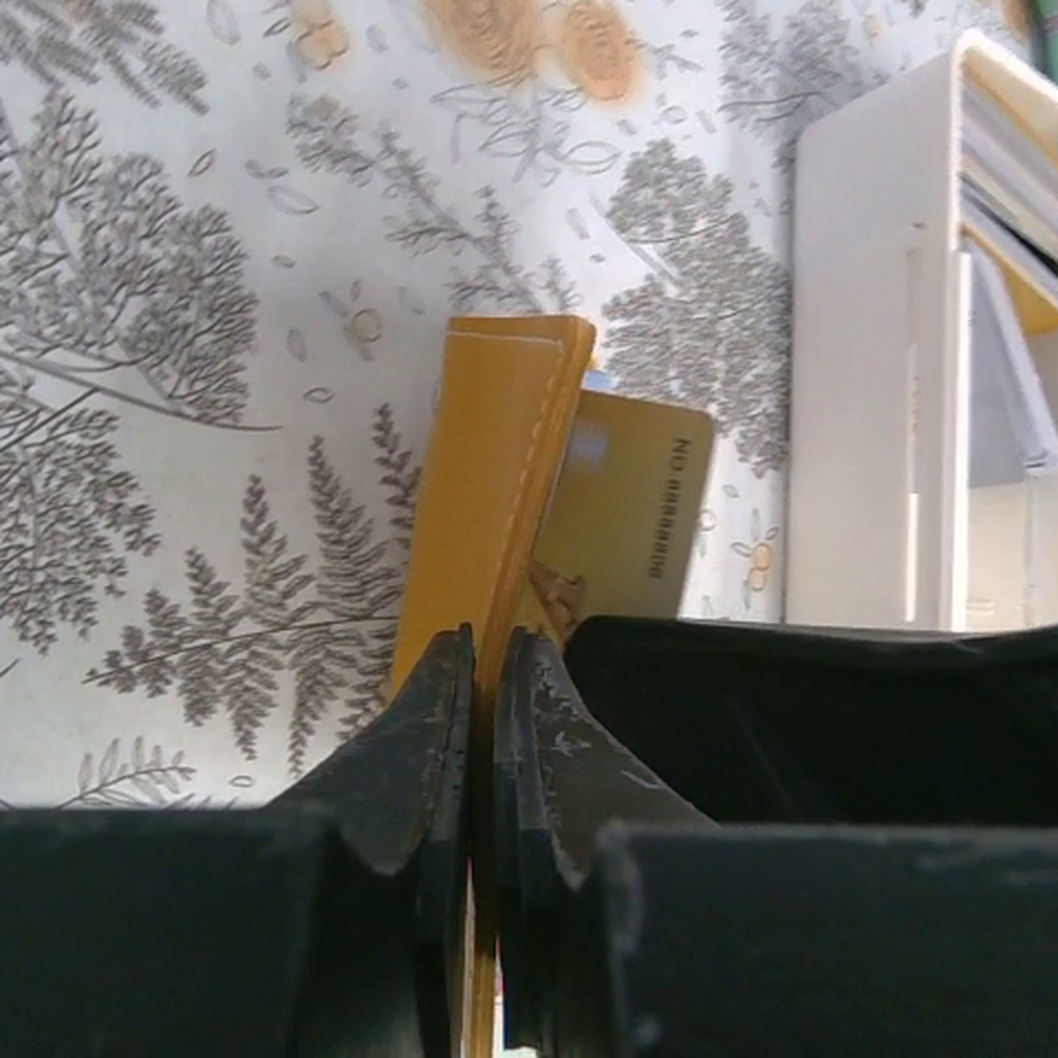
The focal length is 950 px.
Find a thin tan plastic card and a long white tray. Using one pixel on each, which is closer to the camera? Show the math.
Thin tan plastic card: at (633, 519), depth ~ 17.4 cm
Long white tray: at (865, 331), depth ~ 30.0 cm
Depths: 17.4 < 30.0
Closer to the camera: thin tan plastic card
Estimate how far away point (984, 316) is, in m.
0.29
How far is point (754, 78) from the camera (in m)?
0.31
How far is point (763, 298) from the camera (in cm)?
31.7
